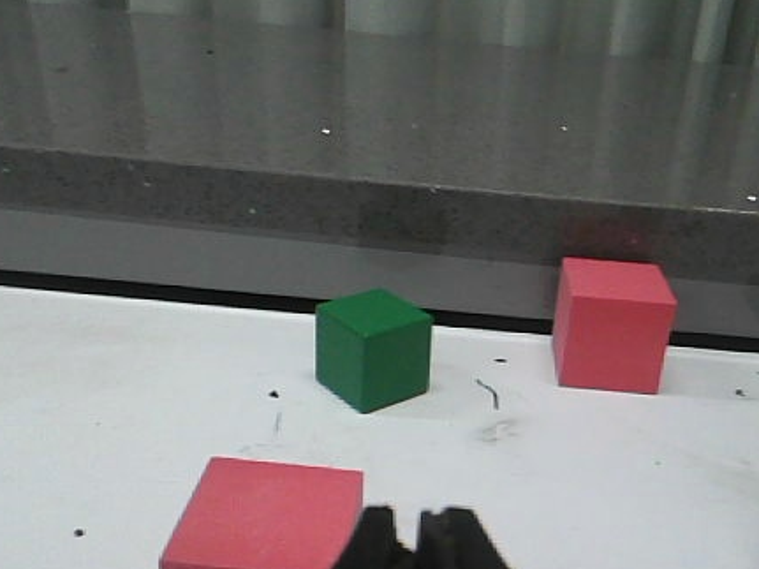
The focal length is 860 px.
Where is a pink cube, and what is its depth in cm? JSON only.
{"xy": [615, 307], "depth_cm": 49.5}
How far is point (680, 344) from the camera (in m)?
0.588
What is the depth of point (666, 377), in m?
0.542
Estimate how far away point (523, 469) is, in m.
0.443
